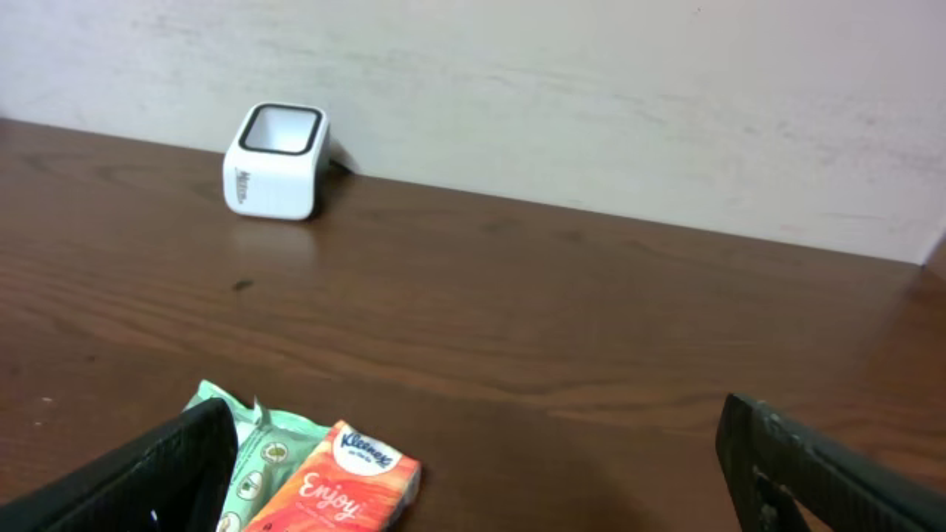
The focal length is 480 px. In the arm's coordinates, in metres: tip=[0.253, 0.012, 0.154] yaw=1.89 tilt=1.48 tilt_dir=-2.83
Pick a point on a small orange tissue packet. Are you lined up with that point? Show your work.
Small orange tissue packet: at (349, 489)
Where the gripper would land if lowered straight down: below the picture
Gap right in the picture: about -0.042 m
Gap up in the picture: about 0.071 m
Picture right, in the arm's axes = (cos(yaw), sin(yaw)) = (cos(1.89), sin(1.89)) = (-0.314, 0.949)
Picture up, in the arm's axes = (-sin(yaw), cos(yaw)) = (-0.949, -0.314)
Move = gap right * picture right + gap up * picture up = -0.042 * (-0.314, 0.949) + 0.071 * (-0.949, -0.314) = (-0.054, -0.062) m
Target = tip + move = (0.253, 0.012) + (-0.054, -0.062) = (0.199, -0.050) m
Length of the move = sqrt((-0.054)^2 + (-0.062)^2) = 0.082 m
Lined up (within 0.02 m)? 0.082 >= 0.02, so no
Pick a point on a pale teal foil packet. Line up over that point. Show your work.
Pale teal foil packet: at (277, 436)
Where the gripper would land if lowered straight down: below the picture
Gap right in the picture: about -0.083 m
Gap up in the picture: about 0.098 m
Picture right, in the arm's axes = (cos(yaw), sin(yaw)) = (cos(1.89), sin(1.89)) = (-0.314, 0.949)
Picture up, in the arm's axes = (-sin(yaw), cos(yaw)) = (-0.949, -0.314)
Move = gap right * picture right + gap up * picture up = -0.083 * (-0.314, 0.949) + 0.098 * (-0.949, -0.314) = (-0.067, -0.110) m
Target = tip + move = (0.253, 0.012) + (-0.067, -0.110) = (0.186, -0.098) m
Length of the move = sqrt((-0.067)^2 + (-0.110)^2) = 0.129 m
Lined up before the move (within 0.02 m)? 0.129 >= 0.02, so no
